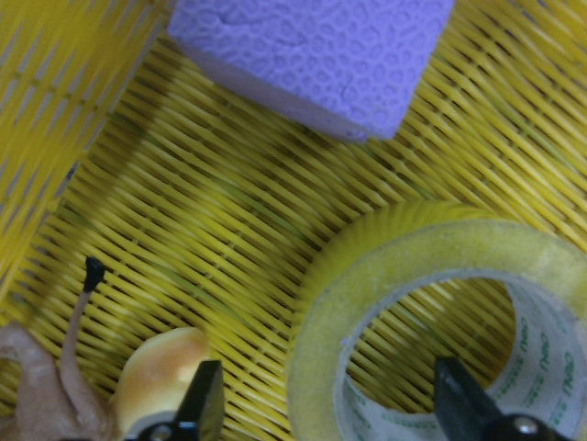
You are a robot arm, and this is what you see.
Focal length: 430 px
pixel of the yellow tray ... column 165, row 183
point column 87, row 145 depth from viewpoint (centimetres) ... 16.9
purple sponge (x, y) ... column 313, row 45
